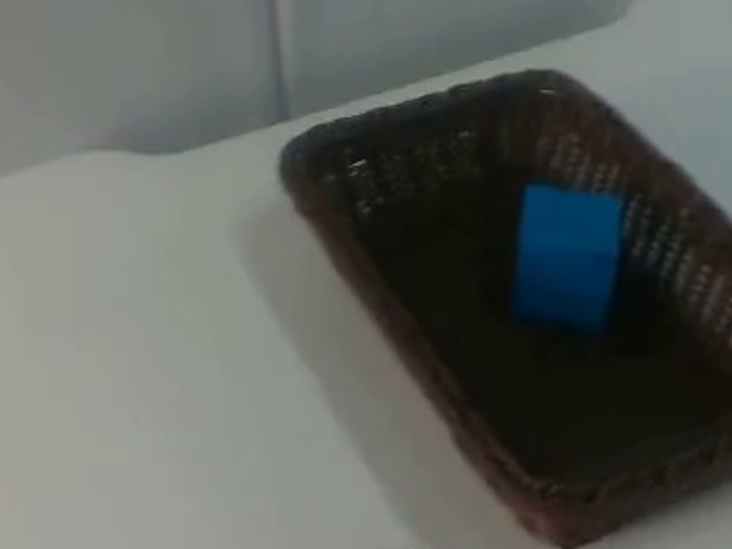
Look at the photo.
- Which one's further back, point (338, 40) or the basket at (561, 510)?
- point (338, 40)
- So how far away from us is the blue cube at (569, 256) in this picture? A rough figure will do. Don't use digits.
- six hundred thirty-two millimetres
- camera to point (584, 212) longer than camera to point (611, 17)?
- no
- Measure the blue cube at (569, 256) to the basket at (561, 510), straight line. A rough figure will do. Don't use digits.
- one hundred sixty millimetres
